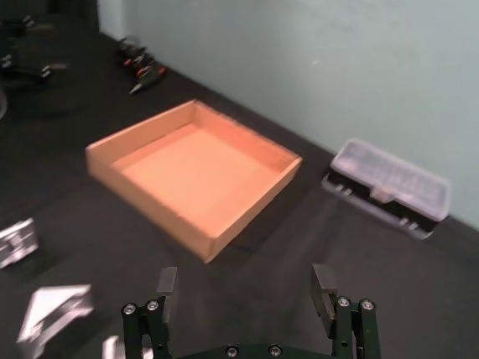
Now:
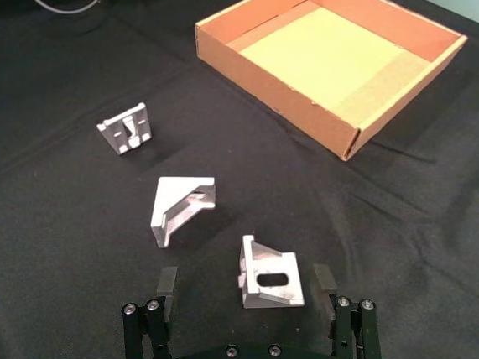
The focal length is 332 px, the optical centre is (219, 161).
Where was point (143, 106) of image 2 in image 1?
[30, 221]
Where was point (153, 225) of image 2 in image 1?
[20, 340]
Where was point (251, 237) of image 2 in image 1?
[112, 341]
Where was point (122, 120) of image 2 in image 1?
[4, 237]
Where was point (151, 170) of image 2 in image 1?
[31, 281]
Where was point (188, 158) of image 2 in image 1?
[69, 268]
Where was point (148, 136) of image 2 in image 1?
[34, 247]
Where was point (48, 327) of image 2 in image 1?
out of view
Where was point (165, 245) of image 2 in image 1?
[35, 358]
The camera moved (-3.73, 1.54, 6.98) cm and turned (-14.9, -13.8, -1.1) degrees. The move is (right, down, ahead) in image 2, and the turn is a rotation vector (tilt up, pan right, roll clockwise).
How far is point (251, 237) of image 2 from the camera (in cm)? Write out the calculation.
In image 1: (112, 341)
Lens distortion: small
Corrected for the turn = (112, 341) rotated by (14.9, 13.8, 1.1) degrees = (199, 235)
Parallax in x = 199 - 251 = -52 px
Pixels from centre = 199 - 219 = -20 px
Depth = (focal length * move right - pixels from centre * move ahead) / parallax = (332 * (-3.73) - (-20) * 6.98) / (-52) = (-1238.36 - (-139.6)) / (-52) = -1098.76 / (-52) = 21.1 cm
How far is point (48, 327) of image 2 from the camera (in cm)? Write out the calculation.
In image 1: out of view, so can't triangulate
Estimated depth ≈ 21.0 cm
